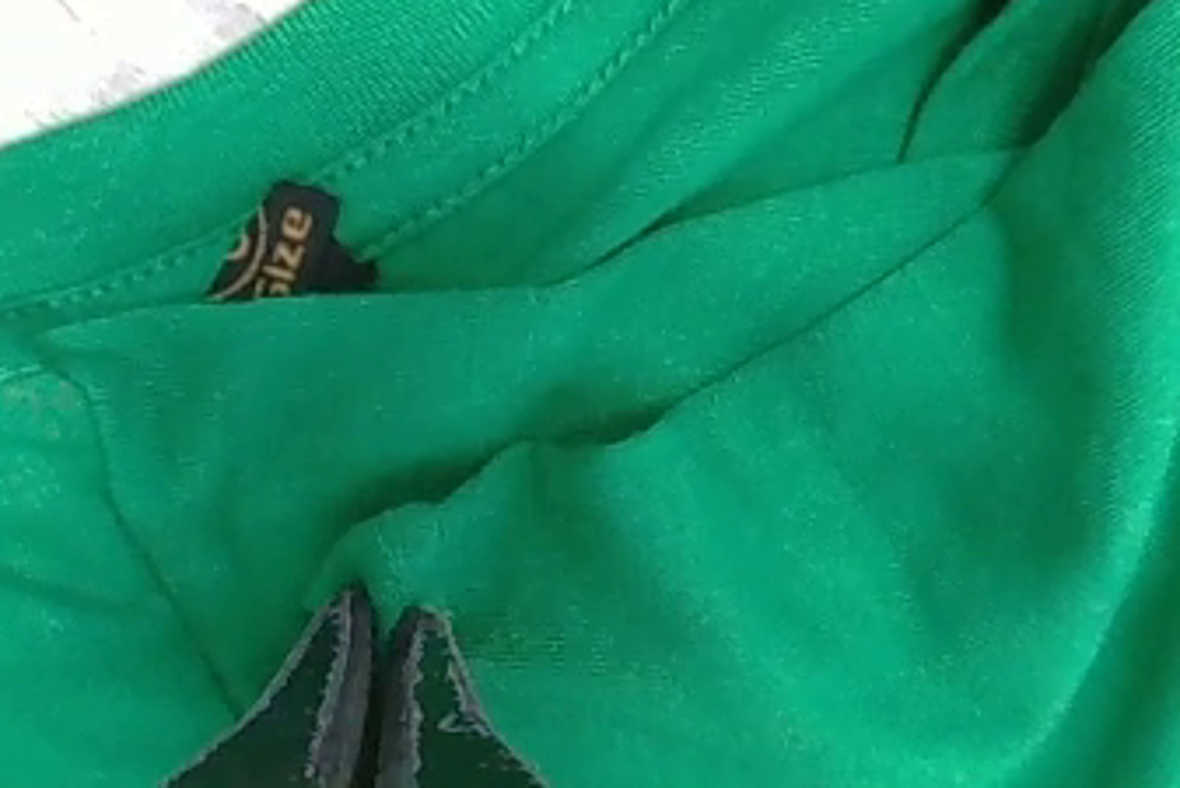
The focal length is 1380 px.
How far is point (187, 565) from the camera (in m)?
0.143
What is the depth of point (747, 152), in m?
0.148
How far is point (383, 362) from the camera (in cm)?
14.2
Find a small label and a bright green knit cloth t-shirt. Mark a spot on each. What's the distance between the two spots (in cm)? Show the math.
Small label: at (285, 253), depth ≈ 14.1 cm
Bright green knit cloth t-shirt: at (947, 166), depth ≈ 15.0 cm
Difference in the image plane ≈ 7.3 cm
Depth difference = 15.0 − 14.1 = 0.9 cm
Distance = √(difference in the image plane² + depth difference²) = √(7.3² + 0.9²) = 7.4 cm
